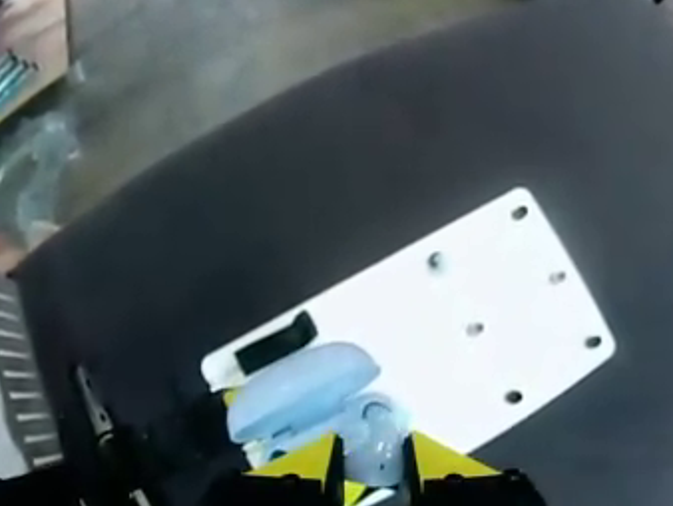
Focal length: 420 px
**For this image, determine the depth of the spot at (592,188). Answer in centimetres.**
approx. 32.2 centimetres

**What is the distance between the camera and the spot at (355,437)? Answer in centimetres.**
approx. 11.0 centimetres

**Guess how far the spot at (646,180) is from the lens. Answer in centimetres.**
approx. 31.9 centimetres

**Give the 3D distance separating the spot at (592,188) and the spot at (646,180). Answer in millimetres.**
approx. 68 millimetres

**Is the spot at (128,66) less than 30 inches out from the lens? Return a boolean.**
false

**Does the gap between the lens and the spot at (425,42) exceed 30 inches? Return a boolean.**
false

